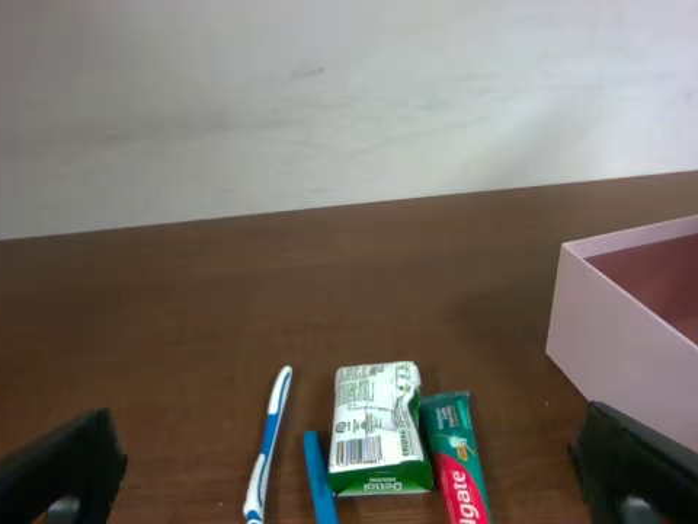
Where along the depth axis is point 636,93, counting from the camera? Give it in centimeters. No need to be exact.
56 cm
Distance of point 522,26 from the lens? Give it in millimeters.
521 mm
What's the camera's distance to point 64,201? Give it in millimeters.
616 mm
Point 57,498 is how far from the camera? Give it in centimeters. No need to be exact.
8 cm
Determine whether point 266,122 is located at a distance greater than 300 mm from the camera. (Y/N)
Y
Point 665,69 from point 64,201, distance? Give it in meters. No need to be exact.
0.76 m
